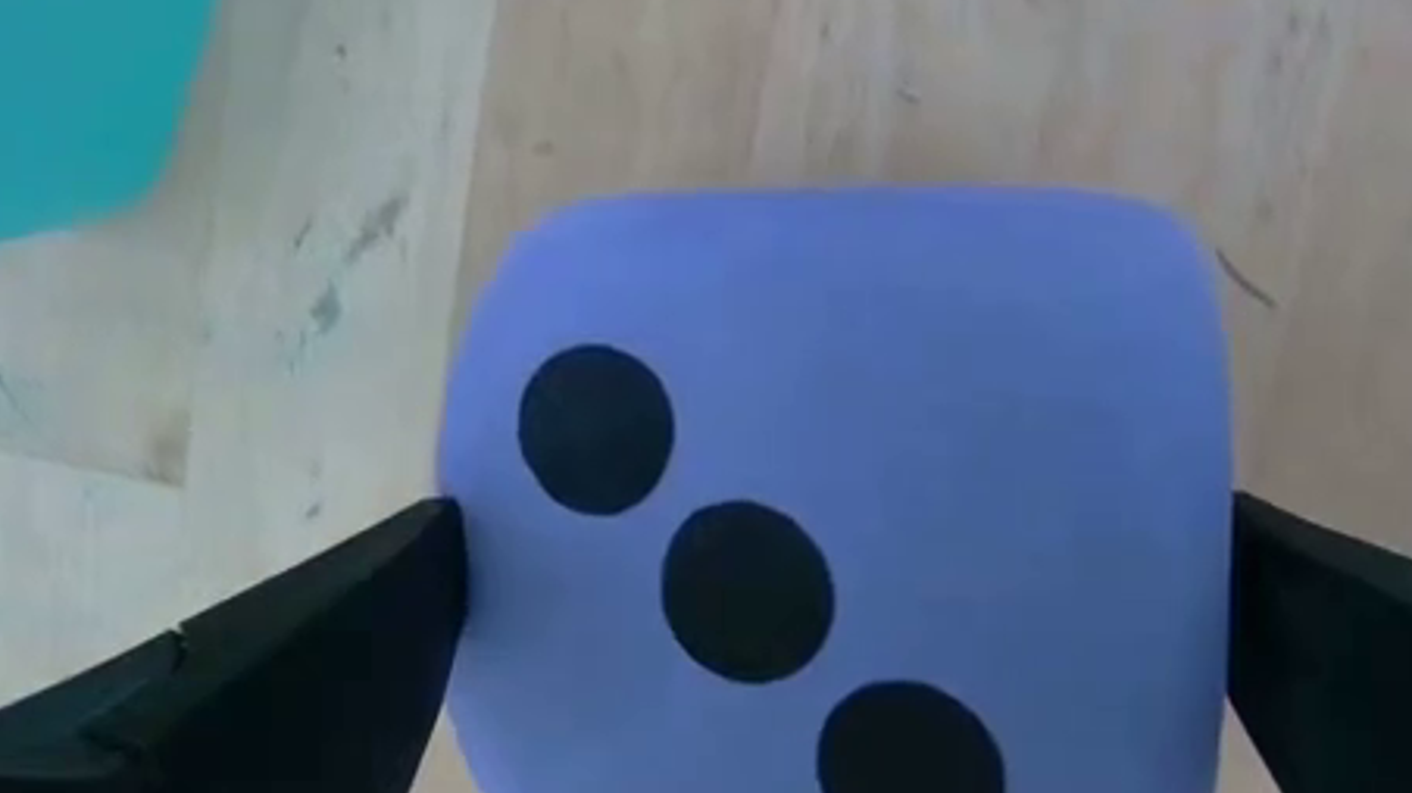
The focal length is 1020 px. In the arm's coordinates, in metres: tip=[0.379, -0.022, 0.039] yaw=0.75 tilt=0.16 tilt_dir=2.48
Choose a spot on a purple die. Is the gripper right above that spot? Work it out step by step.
Purple die: pixel (835, 419)
Spot straight below the gripper: (823, 530)
Error right in the picture: about 0.001 m
Error up in the picture: about 0.013 m
Picture right, in the arm's axes = (cos(yaw), sin(yaw)) = (cos(0.75), sin(0.75)) = (0.732, 0.682)
Picture up, in the arm's axes = (-sin(yaw), cos(yaw)) = (-0.682, 0.732)
Move = error right * picture right + error up * picture up = 0.001 * (0.732, 0.682) + 0.013 * (-0.682, 0.732) = (-0.008, 0.010) m
New position = tip + move = (0.379, -0.022) + (-0.008, 0.010) = (0.371, -0.012) m
Length of the move = sqrt((-0.008)^2 + 0.010^2) = 0.013 m
Lined up (within 0.02 m)? 0.013 < 0.02, so yes
